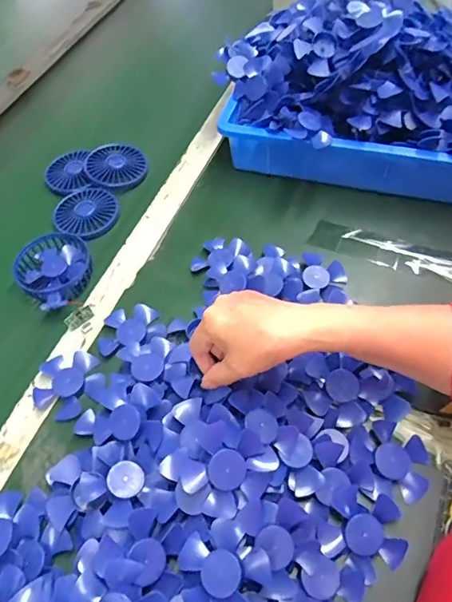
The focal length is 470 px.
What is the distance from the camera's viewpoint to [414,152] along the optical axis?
1.761ft

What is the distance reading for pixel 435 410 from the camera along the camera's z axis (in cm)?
45.1

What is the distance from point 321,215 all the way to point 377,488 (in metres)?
0.335

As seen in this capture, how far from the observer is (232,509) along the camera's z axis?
37.4 cm

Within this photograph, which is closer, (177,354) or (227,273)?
(177,354)

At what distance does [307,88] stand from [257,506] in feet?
1.641

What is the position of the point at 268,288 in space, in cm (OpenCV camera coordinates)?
(4.8, -1.4, 52.7)

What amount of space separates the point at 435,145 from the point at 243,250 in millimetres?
248

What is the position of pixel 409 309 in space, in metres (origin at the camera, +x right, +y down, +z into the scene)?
(0.153, 0.007, 0.392)

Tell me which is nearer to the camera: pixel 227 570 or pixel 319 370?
pixel 227 570

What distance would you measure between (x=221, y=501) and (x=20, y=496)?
18.7 cm

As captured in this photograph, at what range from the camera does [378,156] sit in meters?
0.553

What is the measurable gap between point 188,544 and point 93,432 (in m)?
0.138

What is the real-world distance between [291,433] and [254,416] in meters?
0.038

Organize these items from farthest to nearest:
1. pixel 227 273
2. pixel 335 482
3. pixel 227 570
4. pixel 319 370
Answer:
1. pixel 227 273
2. pixel 319 370
3. pixel 335 482
4. pixel 227 570

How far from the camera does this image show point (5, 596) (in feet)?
1.195

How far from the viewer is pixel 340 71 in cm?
54.5

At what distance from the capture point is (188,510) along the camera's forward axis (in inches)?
15.10

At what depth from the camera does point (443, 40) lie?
529mm

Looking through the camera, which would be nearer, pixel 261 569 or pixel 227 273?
pixel 261 569

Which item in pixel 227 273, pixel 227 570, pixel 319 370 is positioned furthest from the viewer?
pixel 227 273

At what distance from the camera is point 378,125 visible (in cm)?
54.1

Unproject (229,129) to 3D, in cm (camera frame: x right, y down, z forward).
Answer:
(0.5, -21.6, 59.0)
